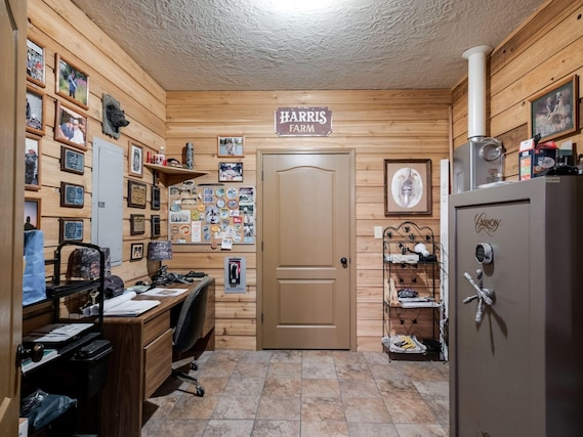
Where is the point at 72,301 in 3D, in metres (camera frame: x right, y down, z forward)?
(-1.38, 0.52, 1.94)

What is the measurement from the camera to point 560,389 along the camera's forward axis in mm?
1082

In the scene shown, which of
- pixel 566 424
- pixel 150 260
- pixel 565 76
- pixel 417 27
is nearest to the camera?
pixel 566 424

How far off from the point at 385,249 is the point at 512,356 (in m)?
1.92

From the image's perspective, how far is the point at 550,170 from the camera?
3.81 feet

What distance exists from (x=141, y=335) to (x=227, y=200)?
1.65m

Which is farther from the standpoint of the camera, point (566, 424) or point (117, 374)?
point (117, 374)

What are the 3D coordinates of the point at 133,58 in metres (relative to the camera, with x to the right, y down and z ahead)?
(-1.33, -1.35, 2.60)

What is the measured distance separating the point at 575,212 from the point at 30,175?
2459mm

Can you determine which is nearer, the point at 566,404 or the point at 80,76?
the point at 566,404

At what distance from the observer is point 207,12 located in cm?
201

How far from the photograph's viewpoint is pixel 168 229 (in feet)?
10.6

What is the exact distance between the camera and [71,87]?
1927mm

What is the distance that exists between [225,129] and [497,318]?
9.24ft

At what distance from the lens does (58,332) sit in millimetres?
1537

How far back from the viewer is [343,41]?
2.32 m

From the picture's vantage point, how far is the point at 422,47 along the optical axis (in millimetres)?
2391

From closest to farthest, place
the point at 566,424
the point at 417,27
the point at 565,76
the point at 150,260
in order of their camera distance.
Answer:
the point at 566,424 → the point at 565,76 → the point at 417,27 → the point at 150,260

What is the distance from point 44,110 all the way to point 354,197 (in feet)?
8.20

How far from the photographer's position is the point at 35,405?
1397mm

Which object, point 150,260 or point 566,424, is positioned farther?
point 150,260

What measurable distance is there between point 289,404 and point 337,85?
2.85m

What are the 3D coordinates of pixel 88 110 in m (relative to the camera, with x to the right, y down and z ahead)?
(-1.38, -0.74, 2.10)
